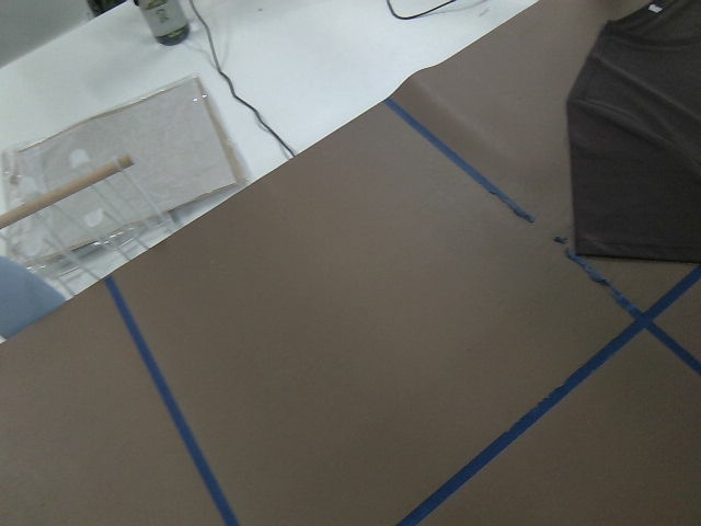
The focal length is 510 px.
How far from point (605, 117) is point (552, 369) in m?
0.321

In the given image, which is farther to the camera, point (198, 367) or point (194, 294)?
point (194, 294)

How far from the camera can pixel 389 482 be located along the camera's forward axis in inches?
17.39

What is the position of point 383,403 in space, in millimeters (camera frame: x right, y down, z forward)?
(31, 129, 476)

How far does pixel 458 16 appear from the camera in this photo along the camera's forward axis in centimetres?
88.5

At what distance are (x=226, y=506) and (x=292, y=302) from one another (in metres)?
0.202

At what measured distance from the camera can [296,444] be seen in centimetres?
46.9

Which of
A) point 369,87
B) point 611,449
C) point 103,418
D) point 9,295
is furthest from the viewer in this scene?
point 369,87

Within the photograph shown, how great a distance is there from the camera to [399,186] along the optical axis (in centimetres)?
59.4

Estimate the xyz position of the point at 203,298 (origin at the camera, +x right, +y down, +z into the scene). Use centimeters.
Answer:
(-16.2, 3.6, 55.9)

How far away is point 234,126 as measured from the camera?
826 mm

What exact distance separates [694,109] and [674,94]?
30 millimetres

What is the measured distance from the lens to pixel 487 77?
66.0 centimetres

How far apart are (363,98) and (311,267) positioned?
1.252ft

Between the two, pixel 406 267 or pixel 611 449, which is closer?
pixel 611 449

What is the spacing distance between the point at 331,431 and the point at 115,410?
22.0cm

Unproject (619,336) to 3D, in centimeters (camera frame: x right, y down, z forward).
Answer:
(25.1, 6.7, 47.7)

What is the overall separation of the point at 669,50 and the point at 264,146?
566mm

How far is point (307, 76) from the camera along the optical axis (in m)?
0.863

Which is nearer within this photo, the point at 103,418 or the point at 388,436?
the point at 388,436

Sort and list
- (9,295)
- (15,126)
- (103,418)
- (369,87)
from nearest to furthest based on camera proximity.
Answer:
(103,418), (9,295), (369,87), (15,126)

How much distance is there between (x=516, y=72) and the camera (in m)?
0.657

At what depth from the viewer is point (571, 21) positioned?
0.689m
